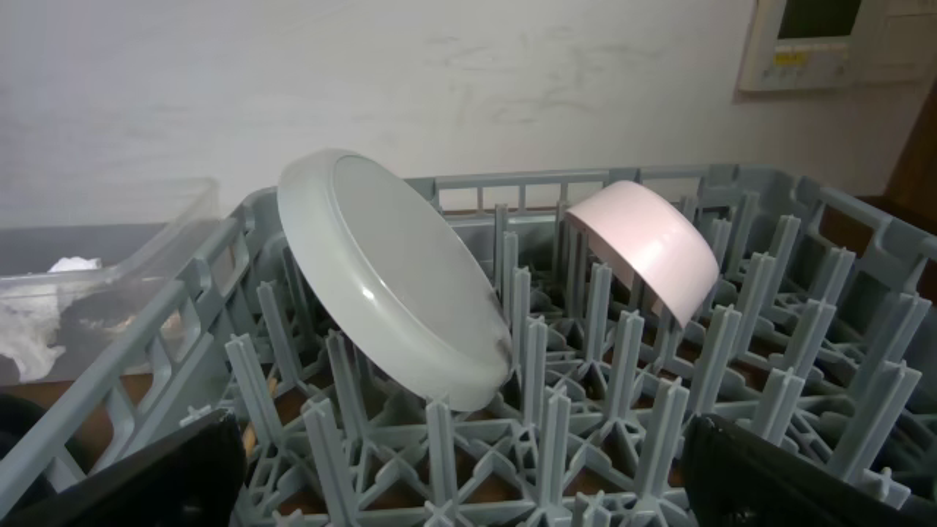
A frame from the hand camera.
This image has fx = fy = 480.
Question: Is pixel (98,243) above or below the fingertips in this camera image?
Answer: Above

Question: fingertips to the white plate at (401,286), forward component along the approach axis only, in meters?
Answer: 0.138 meters

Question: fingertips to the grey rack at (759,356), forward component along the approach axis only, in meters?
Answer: 0.213 meters

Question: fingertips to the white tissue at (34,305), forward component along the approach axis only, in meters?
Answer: 0.197 meters

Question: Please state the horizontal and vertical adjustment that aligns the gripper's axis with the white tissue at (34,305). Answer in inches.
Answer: Left by 11.2 inches; down by 3.3 inches

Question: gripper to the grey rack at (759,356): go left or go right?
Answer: Right

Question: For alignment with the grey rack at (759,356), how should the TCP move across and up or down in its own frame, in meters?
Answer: Right by 0.213 meters; down by 0.133 meters

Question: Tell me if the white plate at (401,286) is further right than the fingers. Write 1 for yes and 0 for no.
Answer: 0

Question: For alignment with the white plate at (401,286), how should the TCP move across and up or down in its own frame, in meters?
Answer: Left by 0.032 meters; down by 0.038 meters

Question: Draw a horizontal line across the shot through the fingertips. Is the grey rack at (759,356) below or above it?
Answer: Above

